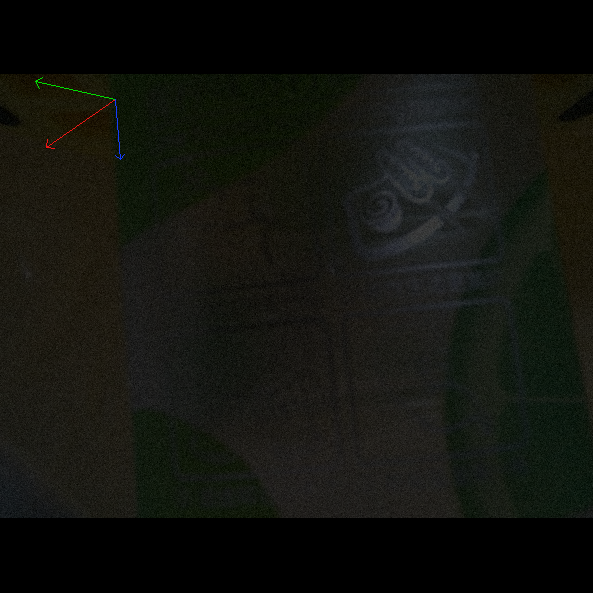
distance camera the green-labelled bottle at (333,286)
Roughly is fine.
5 cm

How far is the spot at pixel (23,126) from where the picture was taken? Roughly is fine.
7 cm

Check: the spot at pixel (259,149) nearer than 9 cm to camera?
yes

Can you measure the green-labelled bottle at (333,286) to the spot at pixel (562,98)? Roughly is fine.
5 cm

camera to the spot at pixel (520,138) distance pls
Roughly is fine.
5 cm

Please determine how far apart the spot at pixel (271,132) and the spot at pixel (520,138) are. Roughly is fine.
4 cm

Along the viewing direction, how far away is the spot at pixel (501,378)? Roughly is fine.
5 cm

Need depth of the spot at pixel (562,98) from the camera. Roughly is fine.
6 cm

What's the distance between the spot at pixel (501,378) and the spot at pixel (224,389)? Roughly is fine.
4 cm

